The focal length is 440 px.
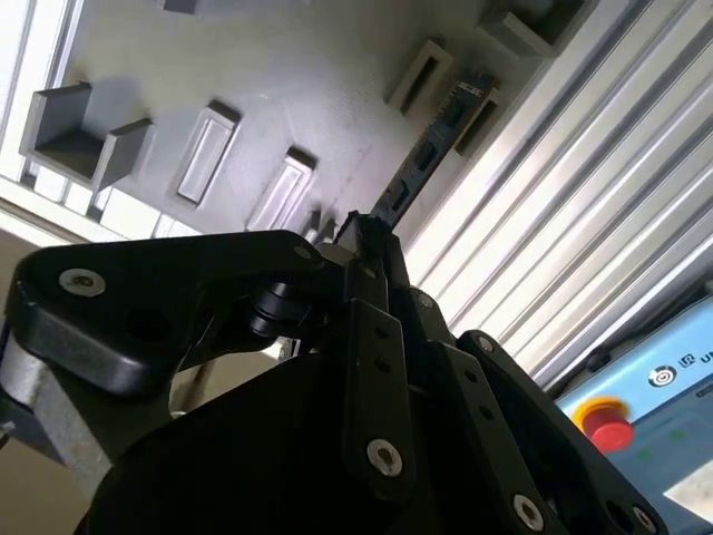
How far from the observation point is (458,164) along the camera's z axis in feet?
0.81

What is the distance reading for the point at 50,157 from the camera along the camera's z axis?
0.21m

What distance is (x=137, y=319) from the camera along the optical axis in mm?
71

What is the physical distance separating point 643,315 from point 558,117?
0.521 feet

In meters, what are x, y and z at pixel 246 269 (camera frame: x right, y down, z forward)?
(-0.023, 0.001, 0.092)

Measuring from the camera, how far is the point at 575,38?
0.740ft

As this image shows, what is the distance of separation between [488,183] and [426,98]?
0.07m

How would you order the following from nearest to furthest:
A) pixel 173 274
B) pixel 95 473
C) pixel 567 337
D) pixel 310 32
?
pixel 95 473 → pixel 173 274 → pixel 310 32 → pixel 567 337

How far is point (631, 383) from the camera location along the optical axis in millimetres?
291

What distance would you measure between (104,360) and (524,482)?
2.63 inches

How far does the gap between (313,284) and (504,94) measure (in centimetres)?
18.1

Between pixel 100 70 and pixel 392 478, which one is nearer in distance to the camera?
pixel 392 478

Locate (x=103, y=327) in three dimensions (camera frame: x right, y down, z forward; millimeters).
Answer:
(-38, 9, 66)

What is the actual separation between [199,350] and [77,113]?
0.663ft

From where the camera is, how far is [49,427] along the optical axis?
0.07m

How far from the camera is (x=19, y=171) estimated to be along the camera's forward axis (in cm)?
25.8

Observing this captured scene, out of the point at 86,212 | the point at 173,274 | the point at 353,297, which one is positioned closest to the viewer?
the point at 173,274

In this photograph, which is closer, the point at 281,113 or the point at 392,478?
the point at 392,478

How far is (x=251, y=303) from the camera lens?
10.1 centimetres

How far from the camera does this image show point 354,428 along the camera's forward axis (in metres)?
0.07

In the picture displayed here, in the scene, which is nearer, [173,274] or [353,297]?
[173,274]

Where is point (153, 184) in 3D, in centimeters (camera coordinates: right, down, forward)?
(-11.7, -4.7, 25.3)
